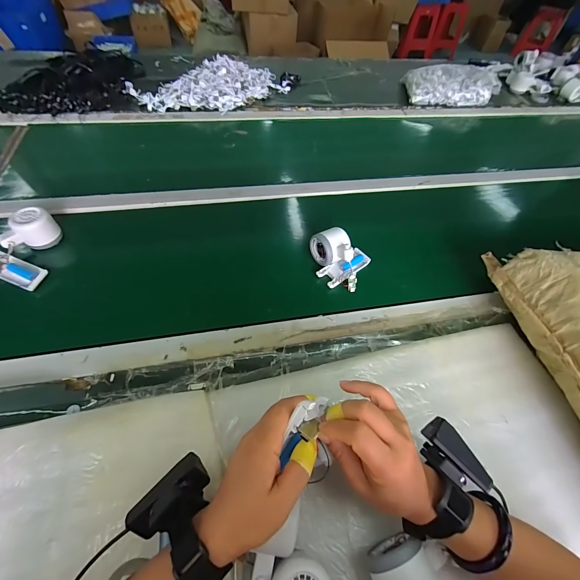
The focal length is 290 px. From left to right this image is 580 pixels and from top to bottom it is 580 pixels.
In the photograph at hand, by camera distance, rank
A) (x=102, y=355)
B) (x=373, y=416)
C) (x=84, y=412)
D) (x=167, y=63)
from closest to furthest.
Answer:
(x=373, y=416) < (x=84, y=412) < (x=102, y=355) < (x=167, y=63)

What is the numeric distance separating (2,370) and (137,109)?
2.436ft

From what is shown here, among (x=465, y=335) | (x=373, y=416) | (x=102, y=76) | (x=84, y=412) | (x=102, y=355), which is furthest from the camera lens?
(x=102, y=76)

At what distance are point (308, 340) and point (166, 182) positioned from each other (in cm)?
60.3

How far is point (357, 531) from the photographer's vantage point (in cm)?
32.5

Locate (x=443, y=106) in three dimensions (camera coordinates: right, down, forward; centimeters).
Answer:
(49.7, -59.4, 94.6)

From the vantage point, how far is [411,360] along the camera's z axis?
17.18 inches

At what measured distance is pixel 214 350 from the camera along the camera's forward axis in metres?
0.43

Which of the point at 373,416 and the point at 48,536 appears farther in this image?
the point at 48,536

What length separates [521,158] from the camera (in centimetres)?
119.3

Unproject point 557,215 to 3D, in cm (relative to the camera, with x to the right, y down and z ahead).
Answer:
(70.0, -19.5, 76.6)

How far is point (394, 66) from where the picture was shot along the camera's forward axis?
1080mm

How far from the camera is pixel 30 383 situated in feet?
1.25

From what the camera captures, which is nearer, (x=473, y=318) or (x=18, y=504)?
(x=18, y=504)

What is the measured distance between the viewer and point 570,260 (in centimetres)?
40.9

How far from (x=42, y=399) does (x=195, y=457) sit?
23.5cm

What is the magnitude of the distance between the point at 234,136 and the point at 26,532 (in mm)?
829

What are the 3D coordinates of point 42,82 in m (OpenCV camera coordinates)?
(-0.676, -0.568, 0.802)

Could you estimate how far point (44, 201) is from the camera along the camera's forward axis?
0.56 m

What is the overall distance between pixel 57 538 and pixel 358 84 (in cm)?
134.3

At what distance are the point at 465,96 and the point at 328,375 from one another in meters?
1.02

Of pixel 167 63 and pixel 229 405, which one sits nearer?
pixel 229 405

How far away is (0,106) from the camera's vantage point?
73.8 centimetres
